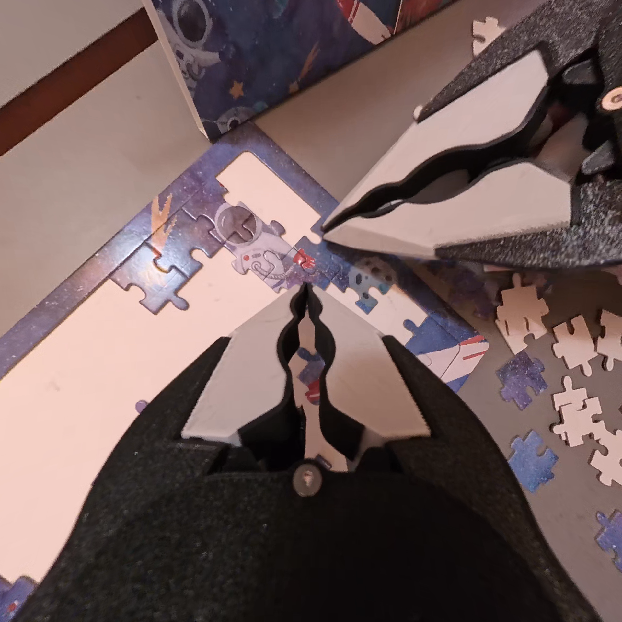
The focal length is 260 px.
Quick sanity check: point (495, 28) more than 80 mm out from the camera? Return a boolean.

true

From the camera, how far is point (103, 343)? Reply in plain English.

Close to 140 mm.

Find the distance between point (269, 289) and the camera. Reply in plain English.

Its depth is about 156 mm.

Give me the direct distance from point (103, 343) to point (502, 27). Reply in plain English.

They're about 349 mm apart.

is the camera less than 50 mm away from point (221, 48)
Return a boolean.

false

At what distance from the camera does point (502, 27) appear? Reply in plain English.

Roughly 197 mm from the viewpoint.

